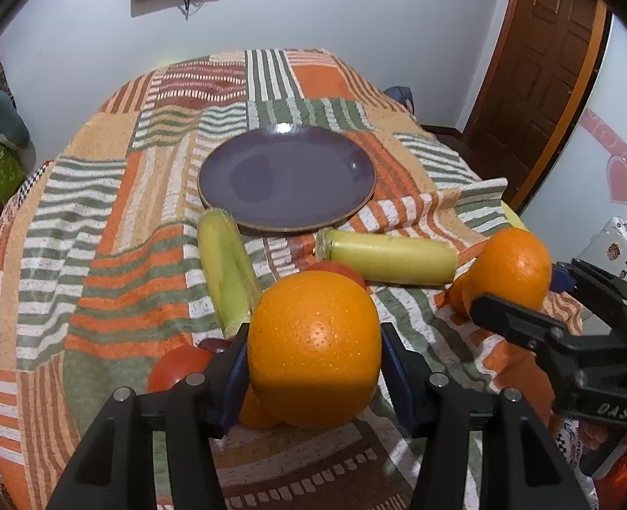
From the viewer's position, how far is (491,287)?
0.362ft

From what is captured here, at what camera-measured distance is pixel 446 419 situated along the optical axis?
55mm

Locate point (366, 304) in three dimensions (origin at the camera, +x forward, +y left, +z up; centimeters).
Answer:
(10.0, -2.1, -1.9)

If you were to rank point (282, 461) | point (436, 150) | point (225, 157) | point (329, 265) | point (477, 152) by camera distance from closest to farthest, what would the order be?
1. point (282, 461)
2. point (329, 265)
3. point (225, 157)
4. point (436, 150)
5. point (477, 152)

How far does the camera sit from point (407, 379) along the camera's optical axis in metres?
0.076

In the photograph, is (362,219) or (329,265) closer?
(329,265)

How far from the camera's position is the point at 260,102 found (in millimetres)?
409

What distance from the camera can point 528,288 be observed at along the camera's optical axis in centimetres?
9.7

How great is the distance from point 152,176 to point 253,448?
1.066 feet

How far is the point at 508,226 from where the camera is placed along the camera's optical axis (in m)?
0.280

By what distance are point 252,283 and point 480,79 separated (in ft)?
7.662

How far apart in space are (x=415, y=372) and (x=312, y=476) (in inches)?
3.51

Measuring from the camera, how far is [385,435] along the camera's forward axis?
0.377ft

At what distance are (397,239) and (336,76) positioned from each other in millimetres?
507

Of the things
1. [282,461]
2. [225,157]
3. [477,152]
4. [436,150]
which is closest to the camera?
[282,461]

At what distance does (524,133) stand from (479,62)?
687mm

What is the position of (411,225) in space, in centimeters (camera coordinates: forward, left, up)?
(25.8, -10.1, 3.1)

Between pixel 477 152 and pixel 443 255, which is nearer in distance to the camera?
pixel 443 255

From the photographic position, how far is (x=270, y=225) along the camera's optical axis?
0.223m

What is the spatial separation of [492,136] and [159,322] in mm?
2290

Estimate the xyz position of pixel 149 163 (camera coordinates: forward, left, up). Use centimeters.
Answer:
(30.3, 23.1, 13.0)

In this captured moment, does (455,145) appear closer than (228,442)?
No

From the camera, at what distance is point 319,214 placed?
238mm
